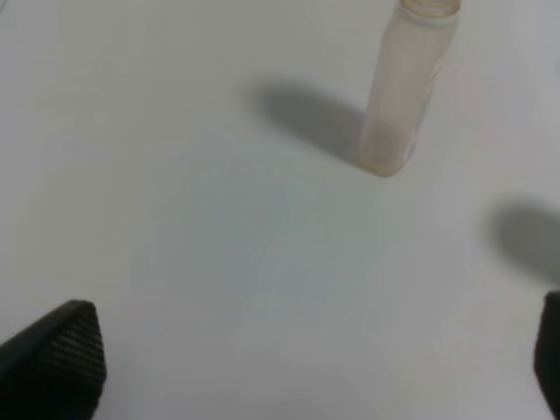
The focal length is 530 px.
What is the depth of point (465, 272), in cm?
41.7
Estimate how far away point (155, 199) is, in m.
0.437
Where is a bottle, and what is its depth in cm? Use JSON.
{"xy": [423, 26], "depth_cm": 34.3}
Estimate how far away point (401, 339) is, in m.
0.379
